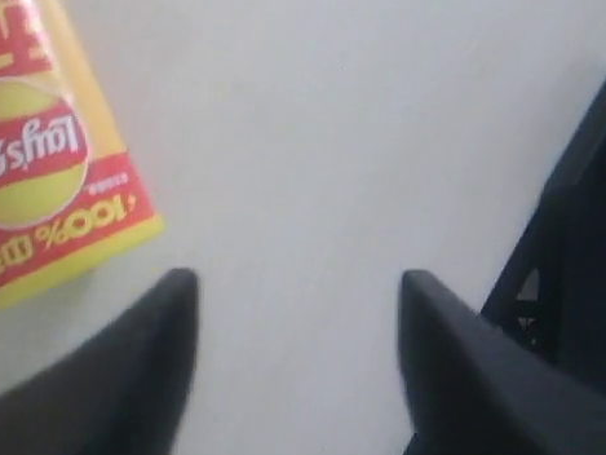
From the lens, the spot at pixel (277, 93) is about 12.7 inches away.
Going straight from the spot at pixel (71, 111) to the spot at pixel (277, 93) covers 4.8 inches.
The spot at pixel (345, 137) and the spot at pixel (481, 370) differ in depth, and the closer of them is the spot at pixel (481, 370).
Measured from the camera, the spot at pixel (256, 20) is 12.6 inches away.
Relative to the camera, the spot at pixel (71, 111) sits at a depth of 8.9 inches.
The distance from the camera to the spot at pixel (166, 44) comes out to 11.9 inches.
